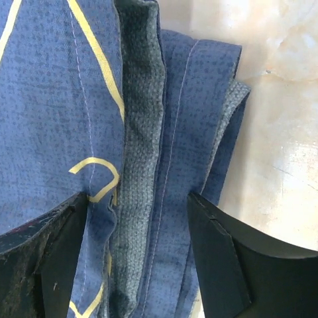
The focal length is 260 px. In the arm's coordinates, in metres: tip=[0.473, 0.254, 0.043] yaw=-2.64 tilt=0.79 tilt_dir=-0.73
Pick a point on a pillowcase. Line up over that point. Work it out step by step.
Pillowcase: pixel (31, 99)
Going straight down, the gripper lands at: (137, 196)
Gap right in the picture: about -0.048 m
Gap up in the picture: about 0.052 m
Picture right, in the arm's axes = (cos(yaw), sin(yaw)) = (cos(-2.64), sin(-2.64)) = (-0.877, -0.481)
Picture up, in the arm's axes = (-sin(yaw), cos(yaw)) = (0.481, -0.877)
Move = gap right * picture right + gap up * picture up = -0.048 * (-0.877, -0.481) + 0.052 * (0.481, -0.877) = (0.067, -0.023) m
New position = tip + move = (0.473, 0.254) + (0.067, -0.023) = (0.540, 0.231) m
Length of the move = sqrt(0.067^2 + (-0.023)^2) = 0.071 m
Already lined up (within 0.02 m)? 0.071 >= 0.02, so no
